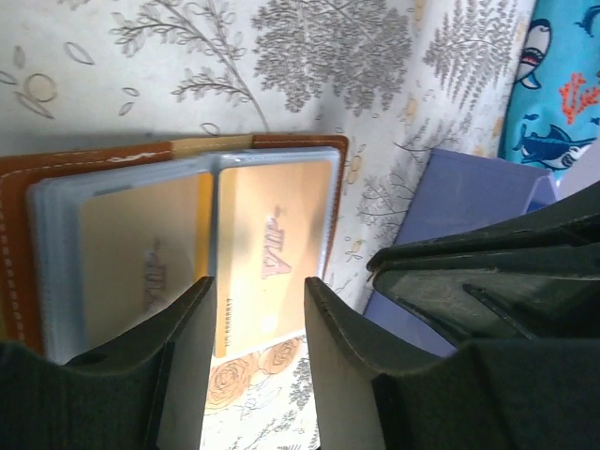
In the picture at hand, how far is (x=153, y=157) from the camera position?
0.130 meters

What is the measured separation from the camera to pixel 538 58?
36.7cm

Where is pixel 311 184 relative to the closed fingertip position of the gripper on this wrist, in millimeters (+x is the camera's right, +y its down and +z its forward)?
(19, -37, 23)

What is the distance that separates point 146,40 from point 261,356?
16.7 centimetres

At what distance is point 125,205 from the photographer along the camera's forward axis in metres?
0.111

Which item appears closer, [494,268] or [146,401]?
[146,401]

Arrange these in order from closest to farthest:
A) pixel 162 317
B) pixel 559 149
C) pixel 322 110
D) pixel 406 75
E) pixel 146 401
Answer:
pixel 146 401
pixel 162 317
pixel 322 110
pixel 406 75
pixel 559 149

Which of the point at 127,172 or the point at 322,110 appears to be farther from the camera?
the point at 322,110

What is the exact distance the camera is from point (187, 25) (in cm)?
12.9

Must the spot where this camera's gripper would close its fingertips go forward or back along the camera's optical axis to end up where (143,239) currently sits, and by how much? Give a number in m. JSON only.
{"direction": "back", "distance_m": 0.028}

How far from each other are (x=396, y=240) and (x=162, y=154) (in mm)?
211

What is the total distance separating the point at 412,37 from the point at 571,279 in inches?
6.00

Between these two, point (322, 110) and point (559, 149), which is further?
point (559, 149)

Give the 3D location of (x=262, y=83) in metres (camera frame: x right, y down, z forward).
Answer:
(-0.015, -0.056, 0.160)

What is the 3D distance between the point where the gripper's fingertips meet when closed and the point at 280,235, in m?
0.026

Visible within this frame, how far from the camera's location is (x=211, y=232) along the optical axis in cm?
14.4

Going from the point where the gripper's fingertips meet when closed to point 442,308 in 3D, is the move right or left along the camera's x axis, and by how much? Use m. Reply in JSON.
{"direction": "right", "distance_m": 0.073}

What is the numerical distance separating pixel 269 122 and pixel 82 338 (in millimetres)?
108

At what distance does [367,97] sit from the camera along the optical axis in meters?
0.217

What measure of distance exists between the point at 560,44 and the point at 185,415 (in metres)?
0.419

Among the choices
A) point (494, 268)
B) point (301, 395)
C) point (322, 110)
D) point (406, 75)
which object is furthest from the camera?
point (301, 395)

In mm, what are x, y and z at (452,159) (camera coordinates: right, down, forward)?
(105, -45, 290)

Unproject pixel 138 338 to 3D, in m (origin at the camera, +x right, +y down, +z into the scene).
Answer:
(-0.035, 0.024, 0.083)

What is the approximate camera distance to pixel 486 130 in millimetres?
375

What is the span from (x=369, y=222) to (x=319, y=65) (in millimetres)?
115

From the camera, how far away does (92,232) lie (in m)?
0.105

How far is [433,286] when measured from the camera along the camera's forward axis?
163 mm
